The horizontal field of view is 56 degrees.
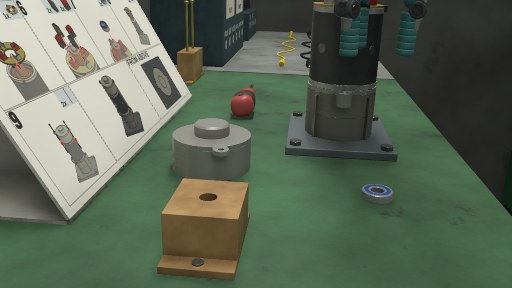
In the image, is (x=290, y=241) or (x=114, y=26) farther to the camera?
(x=114, y=26)

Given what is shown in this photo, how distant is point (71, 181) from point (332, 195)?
0.229 meters

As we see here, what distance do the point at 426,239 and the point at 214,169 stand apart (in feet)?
0.655

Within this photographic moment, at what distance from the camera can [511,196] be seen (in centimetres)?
204.9

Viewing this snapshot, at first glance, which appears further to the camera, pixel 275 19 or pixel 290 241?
pixel 275 19

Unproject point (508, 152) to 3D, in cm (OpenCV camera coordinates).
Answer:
(109.6, 3.7, 208.3)

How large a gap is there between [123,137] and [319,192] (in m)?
0.216

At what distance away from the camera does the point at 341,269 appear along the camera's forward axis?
331 mm

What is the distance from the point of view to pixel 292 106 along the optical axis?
74.7 cm

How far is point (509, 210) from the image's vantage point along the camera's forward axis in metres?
2.169

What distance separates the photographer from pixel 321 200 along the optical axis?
1.421ft

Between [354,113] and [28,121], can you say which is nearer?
[28,121]

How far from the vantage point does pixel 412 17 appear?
0.410m

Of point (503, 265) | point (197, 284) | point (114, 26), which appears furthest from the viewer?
point (114, 26)

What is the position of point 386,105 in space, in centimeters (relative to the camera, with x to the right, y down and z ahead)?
(20.9, -6.2, 76.9)

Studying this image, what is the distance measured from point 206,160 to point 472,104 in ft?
6.088

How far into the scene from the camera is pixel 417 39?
6.464 feet

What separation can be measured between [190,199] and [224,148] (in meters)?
0.116

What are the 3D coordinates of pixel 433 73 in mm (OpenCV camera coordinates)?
(742, -295, 2008)

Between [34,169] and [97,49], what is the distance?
0.719 feet

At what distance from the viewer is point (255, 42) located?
1.460m

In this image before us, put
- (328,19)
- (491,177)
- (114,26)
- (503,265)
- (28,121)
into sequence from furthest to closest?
1. (491,177)
2. (114,26)
3. (328,19)
4. (28,121)
5. (503,265)

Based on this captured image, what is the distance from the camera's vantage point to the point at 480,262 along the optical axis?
344mm
